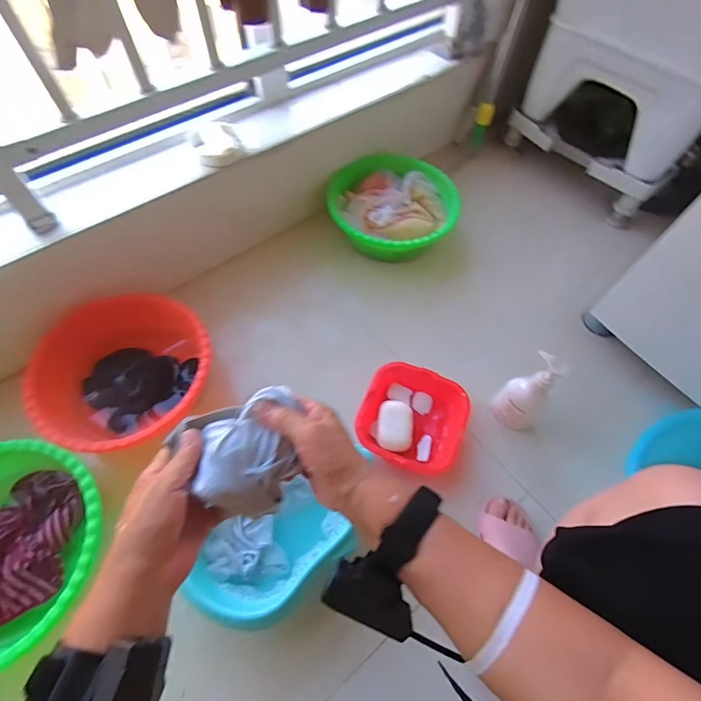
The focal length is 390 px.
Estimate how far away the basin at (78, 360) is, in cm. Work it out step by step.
Endpoints: (23, 374), (209, 374)
True span ≈ 34.1 cm
Apparent span = 209 - 23 = 186 px
Distance from the camera = focal length × true span / apparent span = 390 × 34.1 / 186 = 71.5 cm
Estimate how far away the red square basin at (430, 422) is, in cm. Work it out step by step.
Endpoints: (363, 397), (464, 439)
True span ≈ 20.5 cm
Apparent span = √((464 - 363)² + (439 - 397)²) = 109 px
Distance from the camera = focal length × true span / apparent span = 390 × 20.5 / 109 = 73.3 cm
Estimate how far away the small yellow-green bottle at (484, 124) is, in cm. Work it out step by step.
Endpoints: (488, 102), (477, 145)
True span ≈ 12.8 cm
Apparent span = √((488 - 477)² + (145 - 102)²) = 44 px
Distance from the camera = focal length × true span / apparent span = 390 × 12.8 / 44 = 113.5 cm
